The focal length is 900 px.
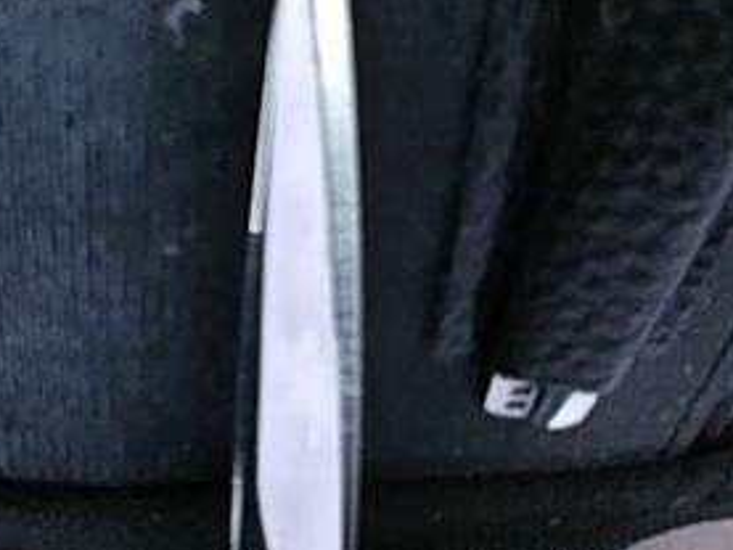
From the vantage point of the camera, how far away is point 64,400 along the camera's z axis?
7.3 cm

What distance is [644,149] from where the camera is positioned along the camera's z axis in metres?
0.063

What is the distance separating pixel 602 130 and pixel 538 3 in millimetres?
10

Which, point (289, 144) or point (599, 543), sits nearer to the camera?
point (289, 144)

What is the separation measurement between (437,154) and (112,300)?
0.027 m

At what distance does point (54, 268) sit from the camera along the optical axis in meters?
0.064

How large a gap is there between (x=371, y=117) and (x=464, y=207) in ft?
0.037

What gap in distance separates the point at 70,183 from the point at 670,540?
100mm

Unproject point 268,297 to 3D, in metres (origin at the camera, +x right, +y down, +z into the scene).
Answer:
(-0.007, 0.002, 0.062)

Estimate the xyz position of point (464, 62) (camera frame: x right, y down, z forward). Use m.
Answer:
(0.007, -0.015, 0.060)

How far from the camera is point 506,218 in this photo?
0.070 m

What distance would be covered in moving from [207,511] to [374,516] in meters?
0.017

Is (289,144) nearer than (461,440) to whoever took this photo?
Yes

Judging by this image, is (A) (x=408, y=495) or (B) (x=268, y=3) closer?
(B) (x=268, y=3)

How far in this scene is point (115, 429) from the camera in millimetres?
77

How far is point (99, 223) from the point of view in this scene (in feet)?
0.205

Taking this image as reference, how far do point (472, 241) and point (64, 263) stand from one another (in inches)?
1.23

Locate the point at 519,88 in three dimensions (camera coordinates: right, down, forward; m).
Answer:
(0.011, -0.013, 0.062)

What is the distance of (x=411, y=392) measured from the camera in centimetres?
8.1

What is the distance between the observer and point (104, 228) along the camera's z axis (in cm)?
6.3

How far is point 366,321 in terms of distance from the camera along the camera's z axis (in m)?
0.074
